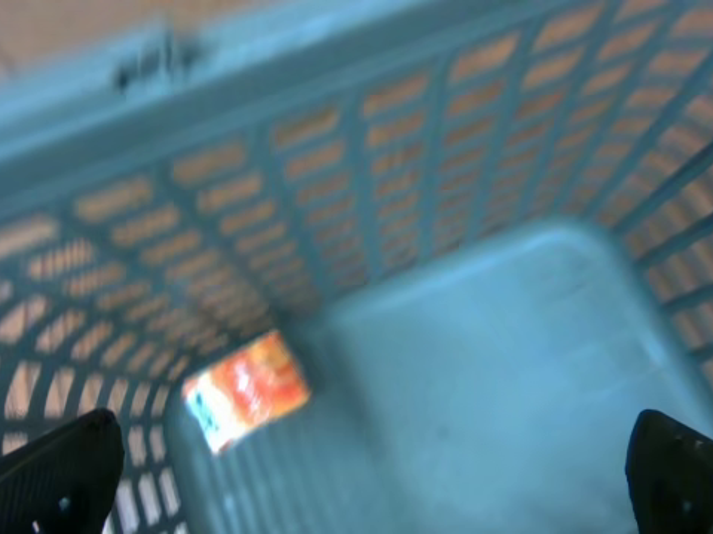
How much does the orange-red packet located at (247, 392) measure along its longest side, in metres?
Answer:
~0.074 m
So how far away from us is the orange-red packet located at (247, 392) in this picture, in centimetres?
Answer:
~32.3 cm
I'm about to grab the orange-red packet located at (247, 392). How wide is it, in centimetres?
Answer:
~5.1 cm
